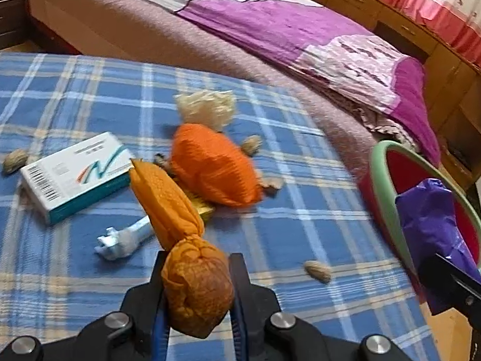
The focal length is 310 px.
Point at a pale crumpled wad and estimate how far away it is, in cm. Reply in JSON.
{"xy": [206, 107], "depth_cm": 31.3}
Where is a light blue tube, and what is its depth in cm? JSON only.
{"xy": [124, 237], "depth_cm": 20.7}
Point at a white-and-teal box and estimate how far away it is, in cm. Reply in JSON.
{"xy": [79, 175], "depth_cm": 23.1}
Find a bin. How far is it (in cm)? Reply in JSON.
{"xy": [386, 175], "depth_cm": 33.0}
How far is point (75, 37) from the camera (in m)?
1.166
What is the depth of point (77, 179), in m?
0.227
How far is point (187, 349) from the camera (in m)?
0.184
